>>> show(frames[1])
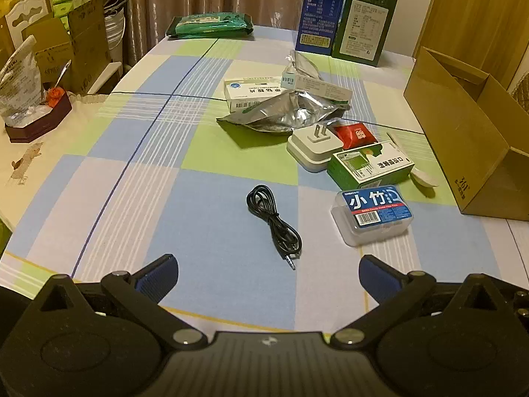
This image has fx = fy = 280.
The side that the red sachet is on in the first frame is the right.
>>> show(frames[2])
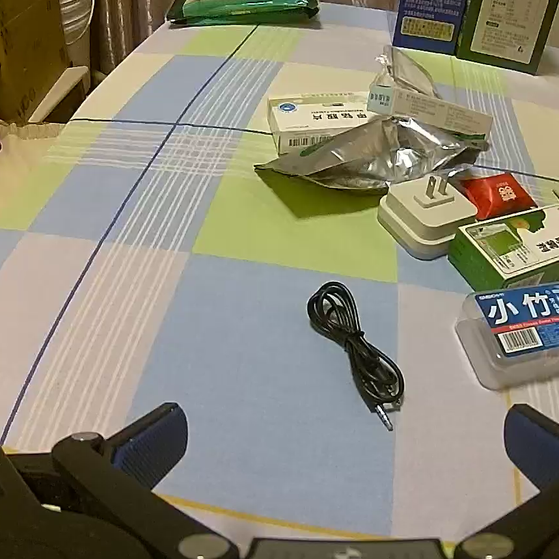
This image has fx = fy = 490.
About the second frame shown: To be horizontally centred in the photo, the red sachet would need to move left.
